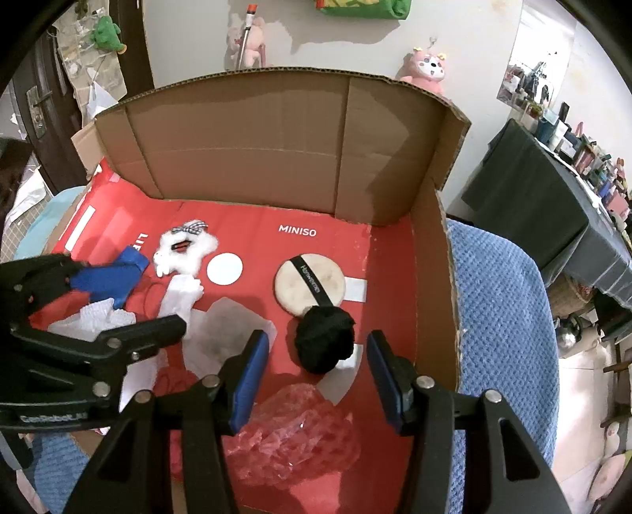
Locate a black fluffy ball with one point. Write "None" for anything that's not in the picture. (324, 344)
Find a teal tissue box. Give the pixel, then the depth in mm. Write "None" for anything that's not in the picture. None
